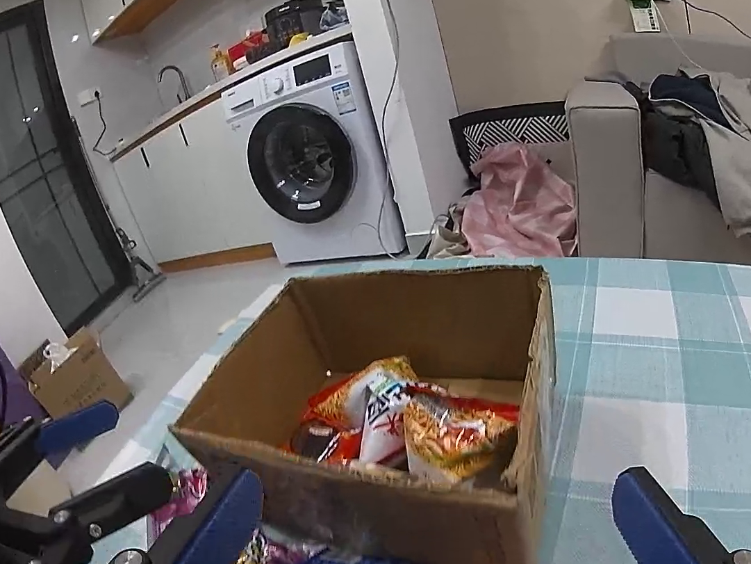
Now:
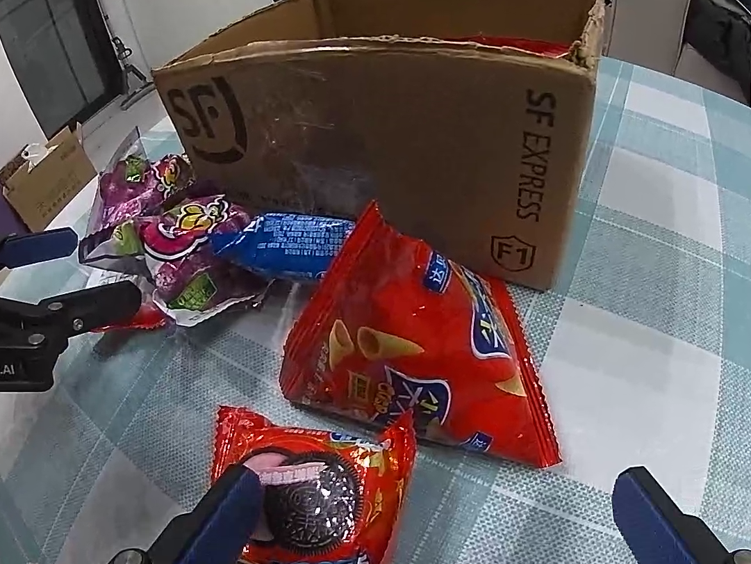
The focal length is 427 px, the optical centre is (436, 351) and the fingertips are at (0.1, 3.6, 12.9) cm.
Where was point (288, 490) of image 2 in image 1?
out of view
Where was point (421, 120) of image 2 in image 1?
[401, 519]
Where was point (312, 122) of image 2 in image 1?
[317, 504]
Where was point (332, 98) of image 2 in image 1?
[329, 497]
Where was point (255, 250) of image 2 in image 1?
out of view
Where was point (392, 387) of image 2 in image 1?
out of view
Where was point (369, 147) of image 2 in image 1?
[366, 522]
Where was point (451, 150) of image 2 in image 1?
[429, 534]
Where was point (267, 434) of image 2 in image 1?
out of view
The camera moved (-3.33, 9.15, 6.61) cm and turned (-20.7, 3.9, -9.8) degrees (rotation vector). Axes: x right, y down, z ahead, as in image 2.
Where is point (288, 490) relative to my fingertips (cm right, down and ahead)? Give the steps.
Match in image 1: out of view, so can't triangulate
Estimated depth ≈ 12.6 cm
Right of the camera ≈ -4.8 cm
Down from the camera ≈ 4.4 cm
From the fingertips = (right, down, depth) - fingertips = (-4.8, 4.4, 12.6) - (0.1, 3.6, 12.9) = (-4.9, 0.8, -0.3) cm
Would closing now pinch that exact spot? maybe
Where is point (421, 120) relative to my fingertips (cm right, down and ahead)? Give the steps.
Match in image 1: (401, 519)
Lens distortion: too large to triangulate
Estimated depth ≈ 14.8 cm
Right of the camera ≈ -0.6 cm
Down from the camera ≈ -8.9 cm
From the fingertips = (right, down, depth) - fingertips = (-0.6, -8.9, 14.8) - (0.1, 3.6, 12.9) = (-0.7, -12.5, 1.9) cm
Would closing now pinch that exact spot? no
